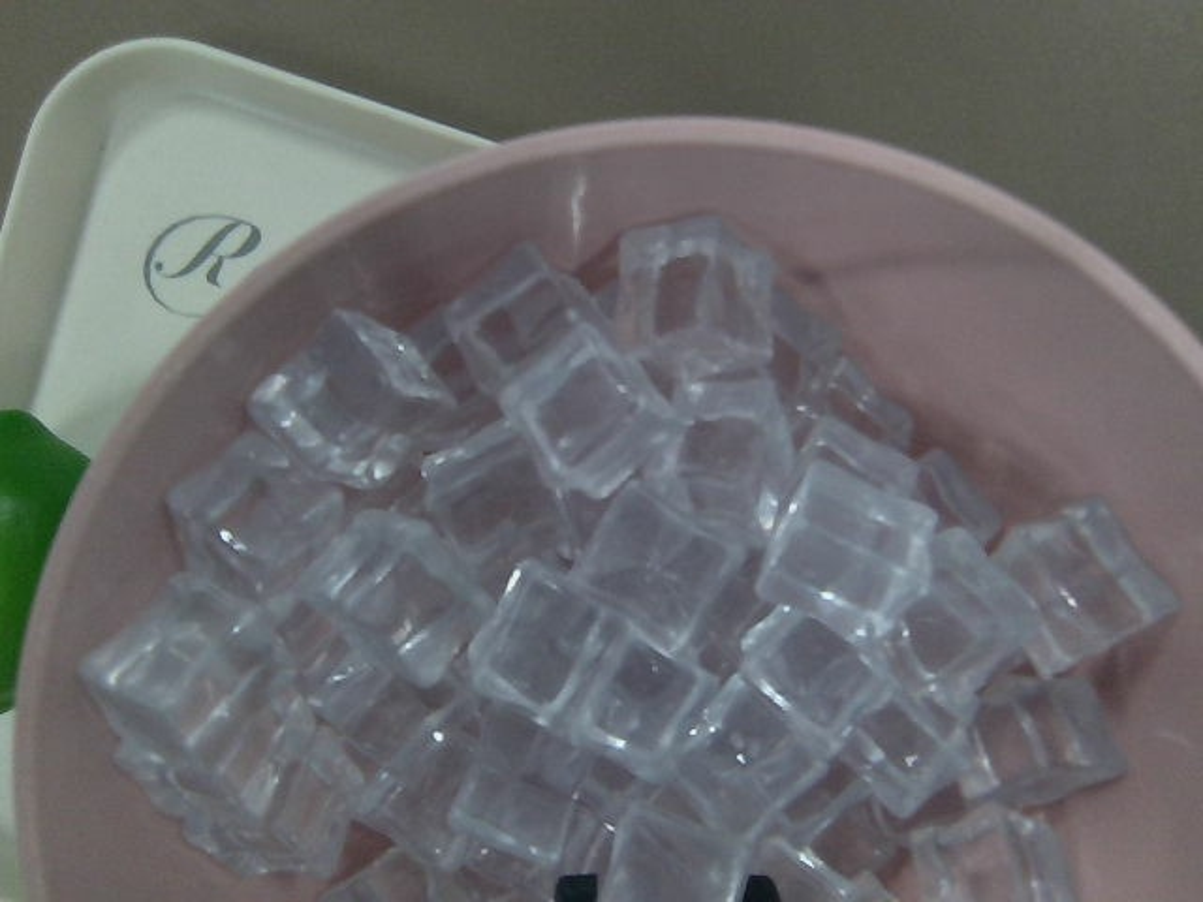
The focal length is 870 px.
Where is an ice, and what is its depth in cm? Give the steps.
Location: (1076, 562)
Endpoints: (1049, 519), (1112, 645)
Size in the image = sqrt((1112 - 1049)^2 + (645 - 519)^2) = 141 px
True size ≈ 2.5 cm
Distance = focal length * true size / size in the image = 870 * 2.5 / 141 = 15.4 cm
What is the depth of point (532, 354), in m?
0.15
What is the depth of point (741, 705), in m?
0.16
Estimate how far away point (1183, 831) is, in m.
0.15
